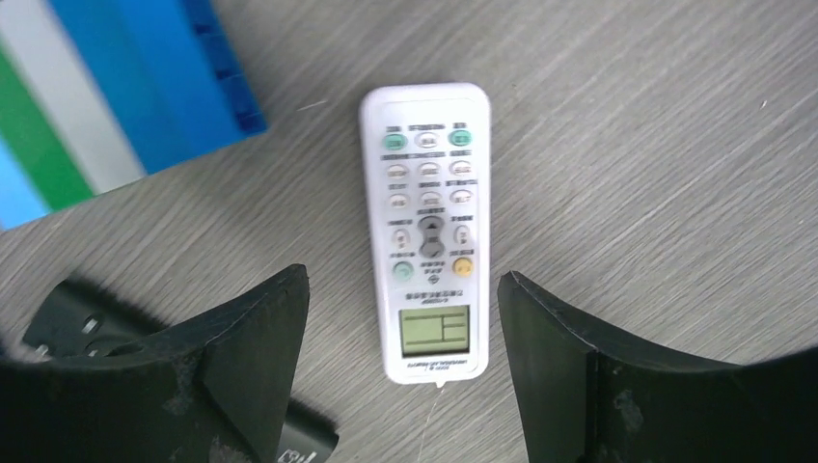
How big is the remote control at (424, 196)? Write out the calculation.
Real span ≈ 13.1 cm
Edges: (424, 85), (424, 382)
Apparent span = 382 - 85 = 297 px
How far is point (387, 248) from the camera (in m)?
0.173
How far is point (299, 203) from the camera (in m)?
0.186
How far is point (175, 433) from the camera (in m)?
0.066
